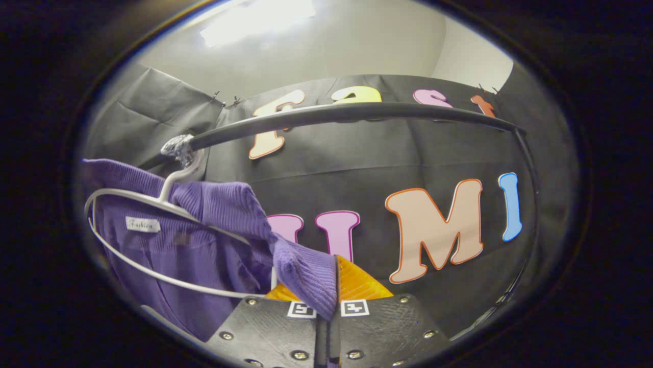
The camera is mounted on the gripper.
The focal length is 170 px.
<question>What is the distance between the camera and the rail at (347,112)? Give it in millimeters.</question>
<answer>118</answer>
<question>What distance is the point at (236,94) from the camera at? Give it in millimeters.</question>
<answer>835</answer>
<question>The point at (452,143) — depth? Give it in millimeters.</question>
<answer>436</answer>
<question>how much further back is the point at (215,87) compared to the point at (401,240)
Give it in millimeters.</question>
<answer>291</answer>
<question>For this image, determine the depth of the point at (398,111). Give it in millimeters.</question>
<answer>116</answer>
